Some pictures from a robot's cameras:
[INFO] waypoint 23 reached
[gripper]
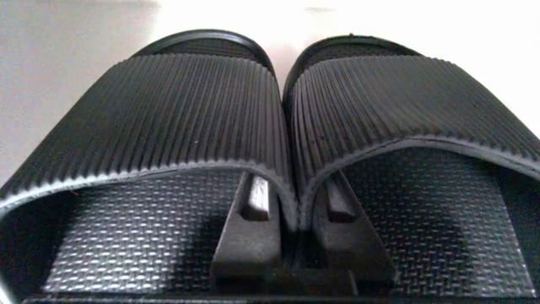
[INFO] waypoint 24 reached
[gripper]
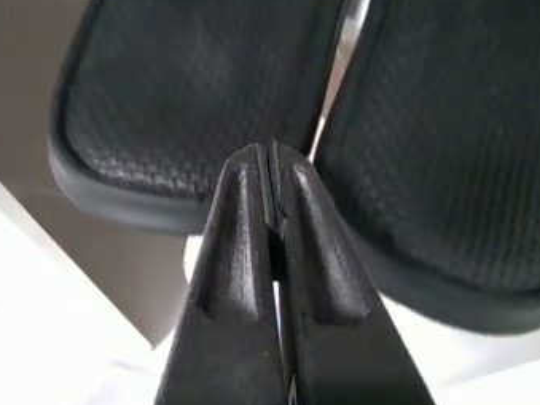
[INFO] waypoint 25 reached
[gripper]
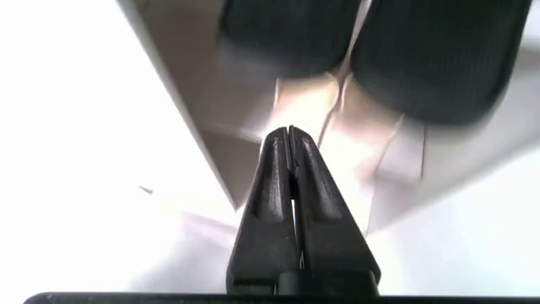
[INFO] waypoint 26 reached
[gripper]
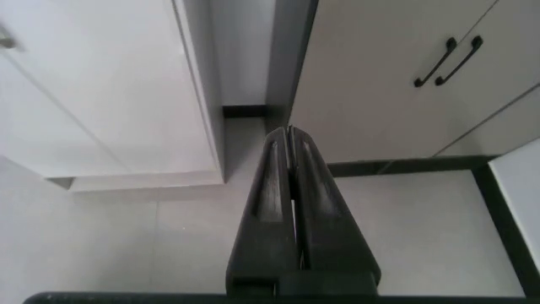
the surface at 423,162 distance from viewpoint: 108.7 cm.
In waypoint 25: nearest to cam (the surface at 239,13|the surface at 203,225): The surface at 239,13.
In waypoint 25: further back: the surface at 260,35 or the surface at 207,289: The surface at 207,289.
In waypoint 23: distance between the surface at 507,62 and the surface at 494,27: 3.5 cm.
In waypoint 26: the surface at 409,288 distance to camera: 97.3 cm.
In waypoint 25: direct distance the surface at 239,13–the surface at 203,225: 61.0 cm.
